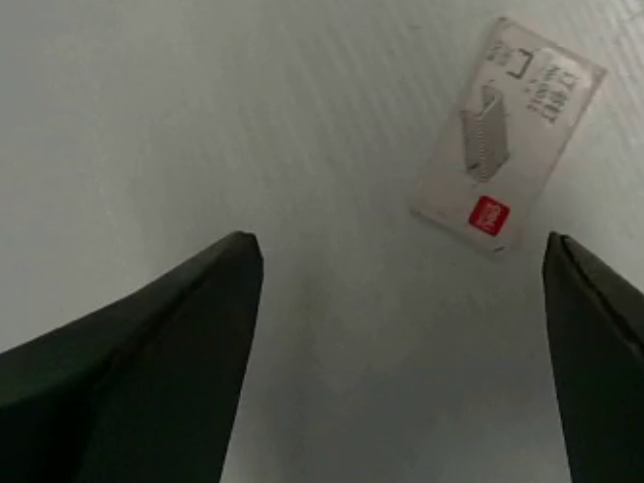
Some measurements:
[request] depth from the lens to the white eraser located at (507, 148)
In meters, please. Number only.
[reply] 0.186
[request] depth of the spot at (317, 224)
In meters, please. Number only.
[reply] 0.221
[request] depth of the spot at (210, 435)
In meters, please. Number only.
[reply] 0.127
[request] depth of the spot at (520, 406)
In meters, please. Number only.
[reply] 0.211
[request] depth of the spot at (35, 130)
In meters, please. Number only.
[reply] 0.244
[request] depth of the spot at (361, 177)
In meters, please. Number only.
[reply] 0.215
